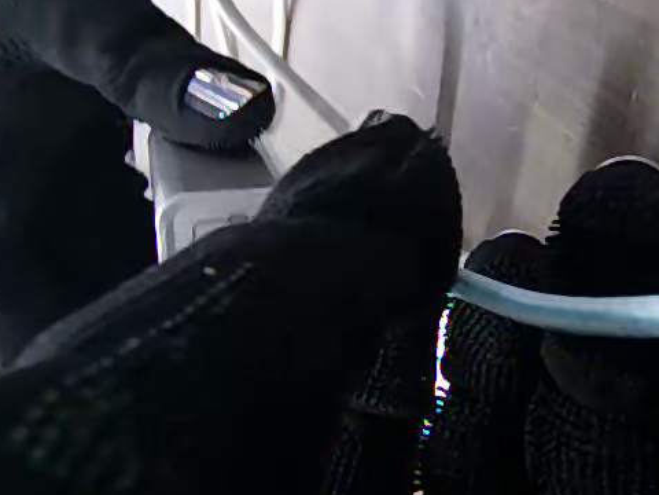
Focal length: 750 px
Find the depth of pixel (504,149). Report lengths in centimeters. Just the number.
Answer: 20.2
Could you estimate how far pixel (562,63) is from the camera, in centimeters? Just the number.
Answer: 17.5
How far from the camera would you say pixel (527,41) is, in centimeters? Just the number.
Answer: 18.6
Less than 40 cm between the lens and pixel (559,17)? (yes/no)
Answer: Yes
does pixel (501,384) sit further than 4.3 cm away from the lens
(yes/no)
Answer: Yes
